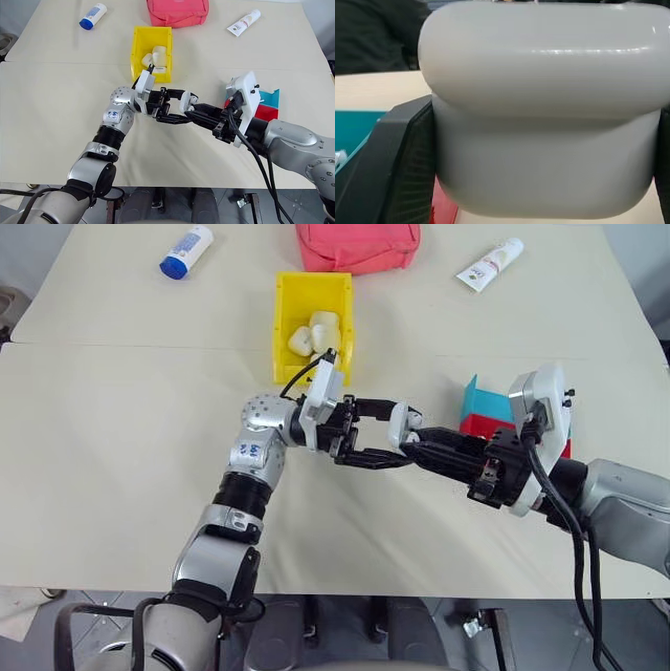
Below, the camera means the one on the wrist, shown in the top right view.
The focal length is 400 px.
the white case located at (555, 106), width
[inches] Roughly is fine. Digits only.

2

